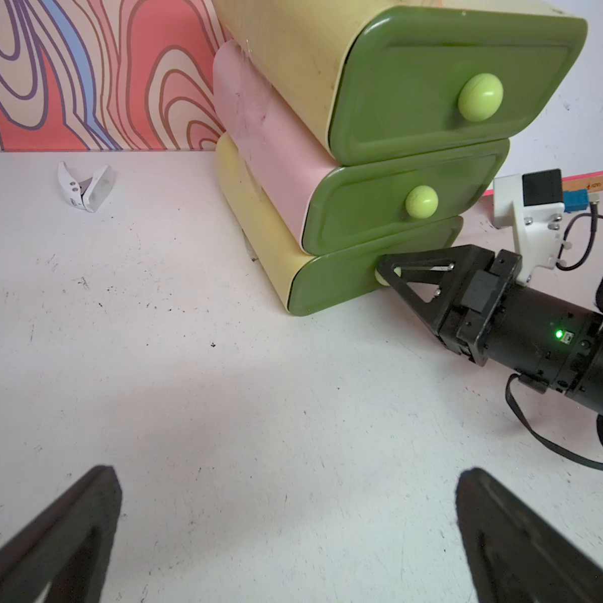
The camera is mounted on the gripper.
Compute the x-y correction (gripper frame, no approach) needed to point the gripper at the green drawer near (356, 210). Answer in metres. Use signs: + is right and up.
[+0.043, +0.030]
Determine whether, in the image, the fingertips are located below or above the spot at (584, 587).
above
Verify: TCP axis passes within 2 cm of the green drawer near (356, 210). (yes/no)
no
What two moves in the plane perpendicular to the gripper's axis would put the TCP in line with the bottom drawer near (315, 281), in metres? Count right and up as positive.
[+0.017, -0.031]
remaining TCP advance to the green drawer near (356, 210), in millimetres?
179
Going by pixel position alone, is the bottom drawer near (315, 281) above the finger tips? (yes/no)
yes
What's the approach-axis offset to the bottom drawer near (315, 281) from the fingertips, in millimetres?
198
